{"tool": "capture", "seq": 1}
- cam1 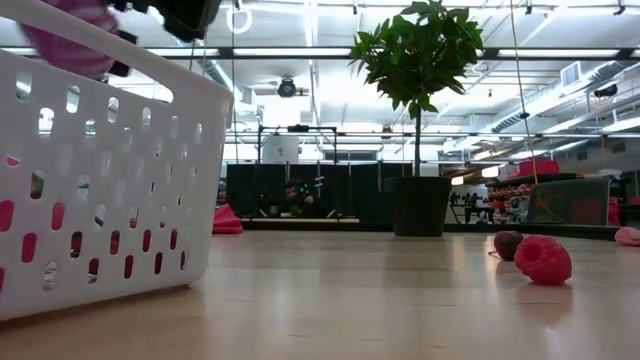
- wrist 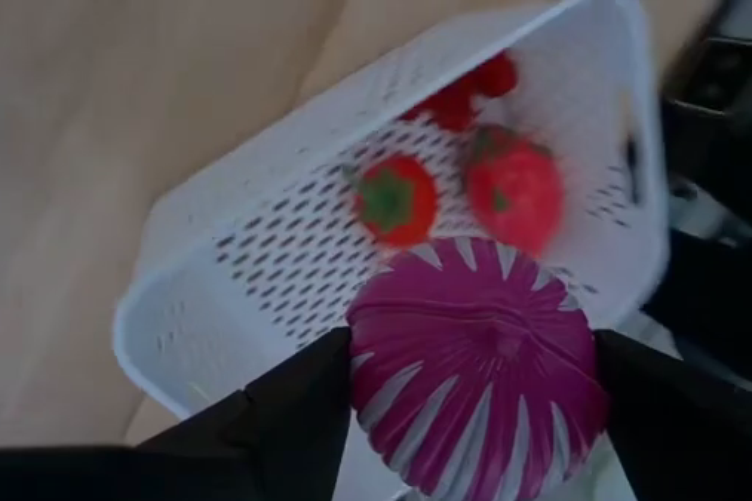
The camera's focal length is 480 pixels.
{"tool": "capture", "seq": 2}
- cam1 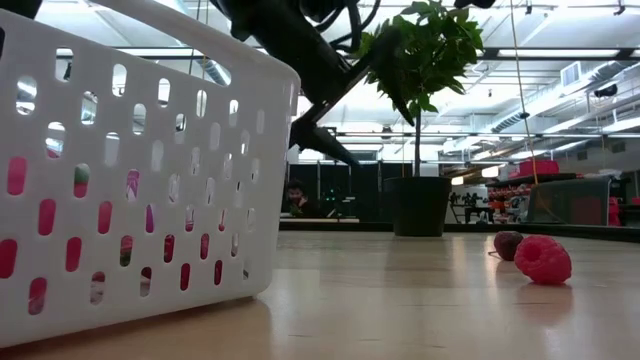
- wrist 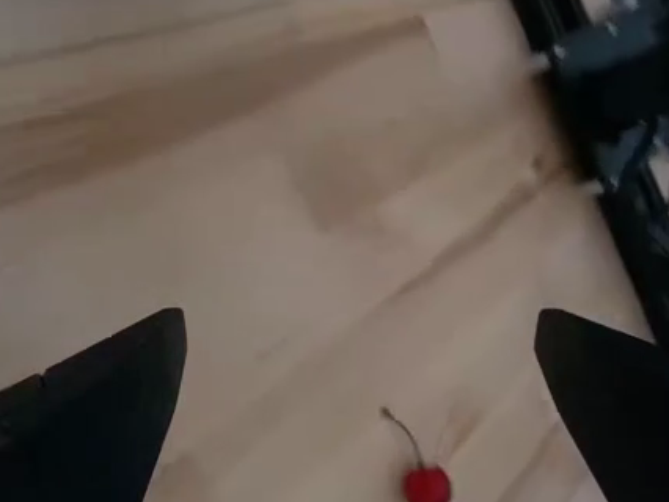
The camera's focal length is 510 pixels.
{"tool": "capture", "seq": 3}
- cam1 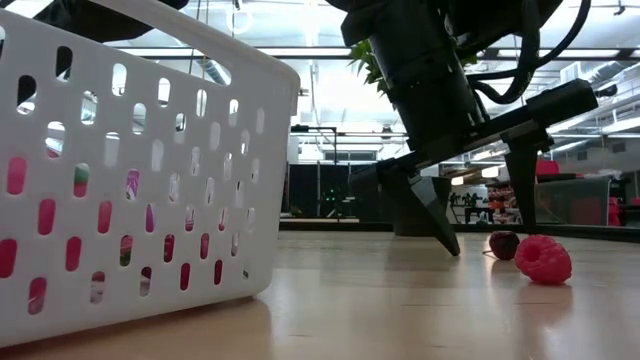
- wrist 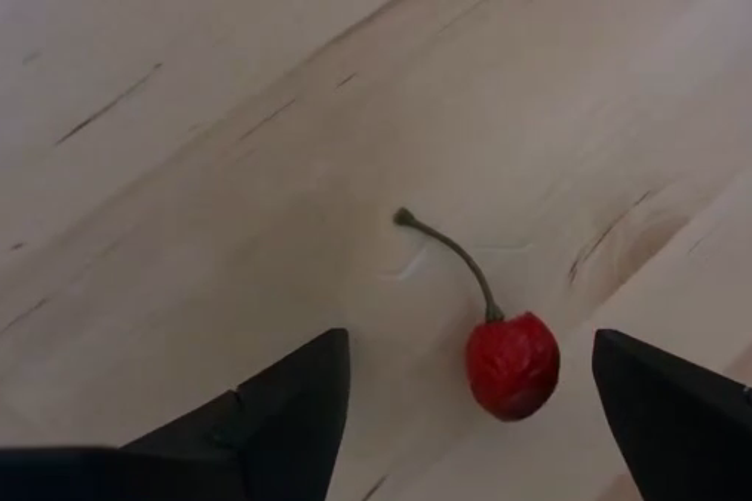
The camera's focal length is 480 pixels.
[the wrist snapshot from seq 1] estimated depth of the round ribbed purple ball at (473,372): 9 cm
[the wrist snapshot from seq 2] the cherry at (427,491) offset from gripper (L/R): 4 cm right
